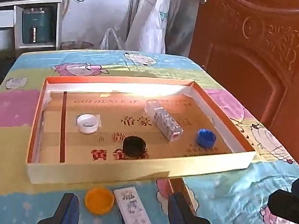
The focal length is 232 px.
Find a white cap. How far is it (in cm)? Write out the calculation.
Location: (87, 123)
Edges: (76, 123), (100, 123)
Size in the image = 100 − 76 = 24 px
True size ≈ 3.4 cm
Distance = focal length × true size / size in the image = 232 × 3.4 / 24 = 32.9 cm
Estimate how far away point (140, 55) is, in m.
0.67
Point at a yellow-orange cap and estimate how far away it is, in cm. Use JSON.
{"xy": [98, 200], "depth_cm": 23.7}
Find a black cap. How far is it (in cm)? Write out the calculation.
Location: (134, 146)
Edges: (122, 147), (145, 147)
Size in the image = 145 − 122 = 23 px
True size ≈ 3.0 cm
Distance = focal length × true size / size in the image = 232 × 3.0 / 23 = 30.3 cm
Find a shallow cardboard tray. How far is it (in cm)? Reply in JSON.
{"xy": [138, 171], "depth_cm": 26.3}
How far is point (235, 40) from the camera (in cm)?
80.1
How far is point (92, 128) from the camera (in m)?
0.32
